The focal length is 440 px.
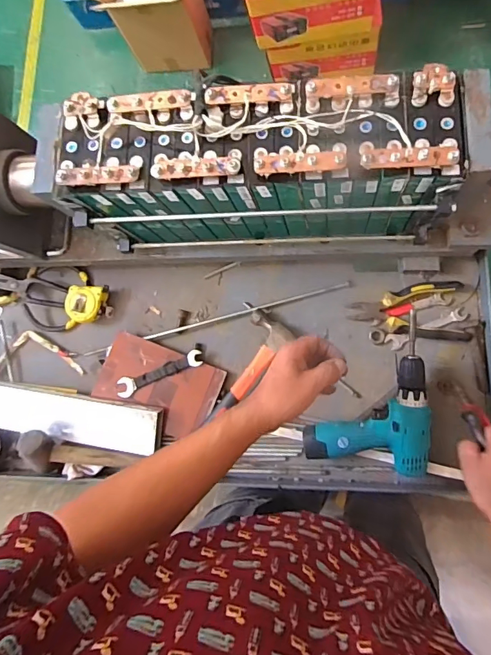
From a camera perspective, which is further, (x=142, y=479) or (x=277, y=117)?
(x=277, y=117)

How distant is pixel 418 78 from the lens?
464mm

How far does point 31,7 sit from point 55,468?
75.16 inches

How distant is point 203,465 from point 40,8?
79.42 inches

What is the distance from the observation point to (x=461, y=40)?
1446mm

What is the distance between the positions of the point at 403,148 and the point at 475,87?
11.3 centimetres

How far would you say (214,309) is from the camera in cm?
81.6

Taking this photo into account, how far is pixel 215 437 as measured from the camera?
0.476 m

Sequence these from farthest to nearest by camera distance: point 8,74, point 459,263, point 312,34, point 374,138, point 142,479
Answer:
point 8,74, point 312,34, point 459,263, point 374,138, point 142,479

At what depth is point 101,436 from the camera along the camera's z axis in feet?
2.637

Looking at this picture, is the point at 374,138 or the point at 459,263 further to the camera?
the point at 459,263

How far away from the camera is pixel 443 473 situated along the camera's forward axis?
72.5 centimetres

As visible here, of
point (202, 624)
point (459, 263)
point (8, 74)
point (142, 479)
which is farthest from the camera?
point (8, 74)

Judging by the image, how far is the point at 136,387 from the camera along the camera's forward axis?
79.4cm

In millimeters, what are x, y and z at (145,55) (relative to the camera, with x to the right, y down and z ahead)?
(-373, -1018, 1564)

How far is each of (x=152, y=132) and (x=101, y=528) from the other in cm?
43.9

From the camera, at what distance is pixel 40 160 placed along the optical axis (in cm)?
56.3

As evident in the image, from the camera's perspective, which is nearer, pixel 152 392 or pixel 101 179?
pixel 101 179

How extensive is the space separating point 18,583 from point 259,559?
0.540ft

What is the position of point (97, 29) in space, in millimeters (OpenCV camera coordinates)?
(-602, -1217, 1711)

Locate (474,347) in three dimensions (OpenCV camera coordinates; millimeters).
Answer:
(386, 32, 717)

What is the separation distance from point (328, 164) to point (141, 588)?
0.429 metres

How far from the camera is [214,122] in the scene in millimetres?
504
